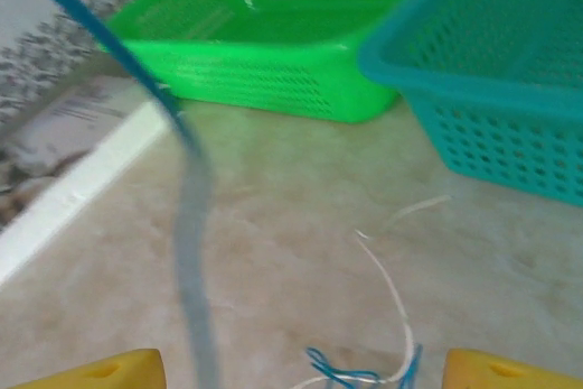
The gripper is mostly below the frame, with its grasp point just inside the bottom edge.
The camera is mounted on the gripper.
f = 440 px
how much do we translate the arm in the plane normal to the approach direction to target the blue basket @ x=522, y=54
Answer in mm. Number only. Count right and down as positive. 181, -28
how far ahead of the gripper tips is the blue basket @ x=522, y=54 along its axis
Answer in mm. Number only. 307
